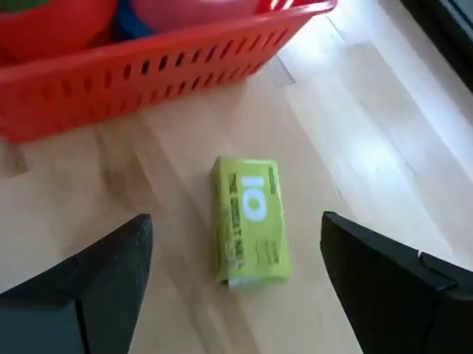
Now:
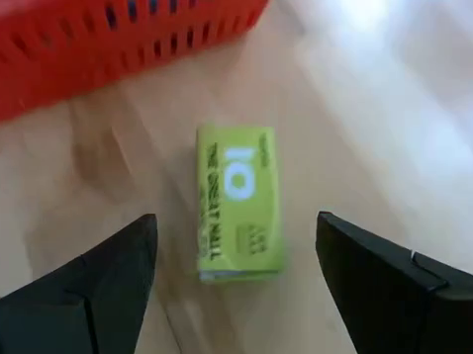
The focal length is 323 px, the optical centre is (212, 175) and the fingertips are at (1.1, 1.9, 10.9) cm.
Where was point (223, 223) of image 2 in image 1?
[244, 239]
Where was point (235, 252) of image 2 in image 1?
[256, 263]
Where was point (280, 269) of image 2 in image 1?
[288, 277]
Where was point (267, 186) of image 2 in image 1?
[276, 209]
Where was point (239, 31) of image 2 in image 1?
[244, 76]
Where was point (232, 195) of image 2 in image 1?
[249, 216]
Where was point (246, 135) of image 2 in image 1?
[257, 167]
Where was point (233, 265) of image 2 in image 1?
[254, 274]
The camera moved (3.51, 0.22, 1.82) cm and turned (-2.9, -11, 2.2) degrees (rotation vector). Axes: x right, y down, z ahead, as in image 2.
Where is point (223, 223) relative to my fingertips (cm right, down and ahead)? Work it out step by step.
Match in image 1: (244, 239)
Lens distortion: small
Without the rotation = (244, 239) rotated by (2.9, 11, -2.2) degrees = (310, 222)
Parallax in x = 310 − 223 = 87 px
Pixels from centre = 310 − 212 = 98 px
Depth = (focal length × move right − pixels from centre × move ahead) / parallax = (323 × 3.51 − 98 × 1.82) / 87 = (1133.73 − 178.36) / 87 = 955.37 / 87 = 11.0 cm
Right of the camera = (x − centre x) × depth / focal length = (223 − 212) × 11.0 / 323 = 0.4 cm
Down from the camera = (y − centre y) × depth / focal length = (223 − 175) × 11.0 / 323 = 1.6 cm
From the fingertips = (right, down, depth) − fingertips = (0.4, 1.6, 11.0) − (1.1, 1.9, 10.9) = (-0.7, -0.3, 0.1) cm
Would closing now pinch that exact spot? yes
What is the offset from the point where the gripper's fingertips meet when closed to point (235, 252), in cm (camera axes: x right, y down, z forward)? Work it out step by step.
Match in image 1: (256, 263)
Lens distortion: small
Without the rotation = (256, 263) rotated by (2.9, 11, -2.2) degrees = (324, 246)
Parallax in x = 324 − 235 = 89 px
Pixels from centre = 324 − 212 = 112 px
Depth = (focal length × move right − pixels from centre × move ahead) / parallax = (323 × 3.51 − 112 × 1.82) / 89 = (1133.73 − 203.84) / 89 = 929.89 / 89 = 10.4 cm
Right of the camera = (x − centre x) × depth / focal length = (235 − 212) × 10.4 / 323 = 0.7 cm
Down from the camera = (y − centre y) × depth / focal length = (252 − 175) × 10.4 / 323 = 2.5 cm
From the fingertips = (right, down, depth) − fingertips = (0.7, 2.5, 10.4) − (1.1, 1.9, 10.9) = (-0.4, 0.6, -0.5) cm
Would closing now pinch that exact spot? yes
